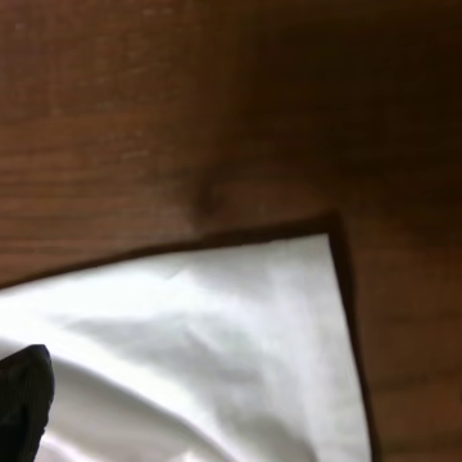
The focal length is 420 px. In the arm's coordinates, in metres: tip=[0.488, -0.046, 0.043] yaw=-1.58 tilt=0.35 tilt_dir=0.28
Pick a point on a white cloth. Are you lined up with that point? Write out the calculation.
White cloth: pixel (194, 339)
Going straight down, the gripper lands at: (273, 318)
Gap right in the image ≈ -0.028 m
Gap up in the image ≈ -0.008 m
Image right, in the arm's axes = (cos(yaw), sin(yaw)) = (cos(-1.58), sin(-1.58)) = (-0.009, -1.000)
Image up, in the arm's axes = (-sin(yaw), cos(yaw)) = (1.000, -0.009)
Move = gap right × image right + gap up × image up = -0.028 × (-0.009, -1.000) + (-0.008) × (1.000, -0.009) = (-0.008, 0.028) m
Goal = tip + move = (0.488, -0.046) + (-0.008, 0.028) = (0.480, -0.018) m
Length of the move = √((-0.008)² + 0.028²) = 0.029 m
Lined up (within 0.02 m)? 0.029 ≥ 0.02, so no
